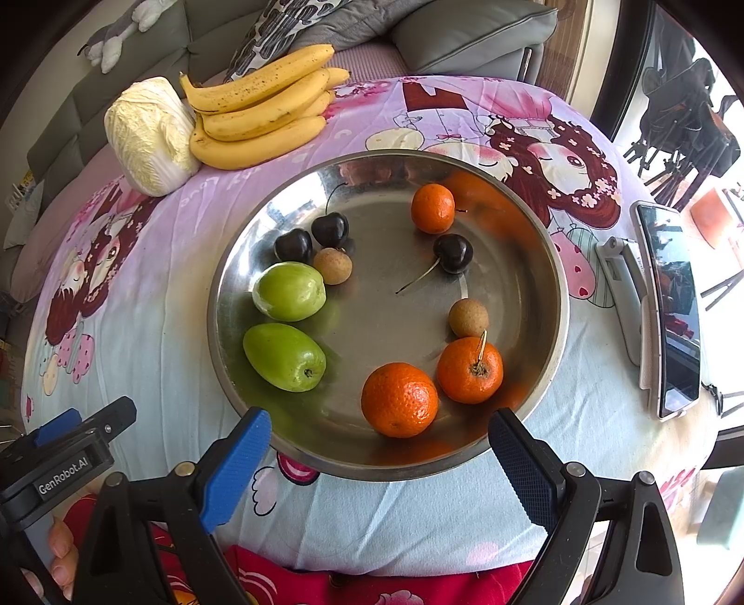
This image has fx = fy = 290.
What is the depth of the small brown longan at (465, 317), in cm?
17.4
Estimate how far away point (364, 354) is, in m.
0.18
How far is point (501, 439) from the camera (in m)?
0.09
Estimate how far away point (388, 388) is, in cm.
13.7
